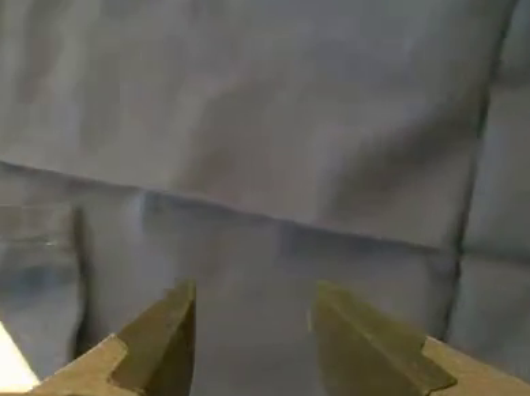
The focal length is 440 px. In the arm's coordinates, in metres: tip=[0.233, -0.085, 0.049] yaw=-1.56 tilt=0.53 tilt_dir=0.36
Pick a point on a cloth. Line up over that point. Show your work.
Cloth: pixel (360, 129)
Where the gripper would land: (268, 294)
Gap right in the image ≈ 0.037 m
Gap up in the image ≈ 0.063 m
Image right, in the arm's axes = (cos(yaw), sin(yaw)) = (cos(-1.56), sin(-1.56)) = (0.011, -1.000)
Image up, in the arm's axes = (-sin(yaw), cos(yaw)) = (1.000, 0.011)
Move = gap right × image right + gap up × image up = 0.037 × (0.011, -1.000) + 0.063 × (1.000, 0.011) = (0.063, -0.036) m
Goal = tip + move = (0.233, -0.085) + (0.063, -0.036) = (0.296, -0.121) m
Length of the move = √(0.063² + (-0.036)²) = 0.073 m
Lined up already (within 0.02 m)? 0.073 ≥ 0.02, so no
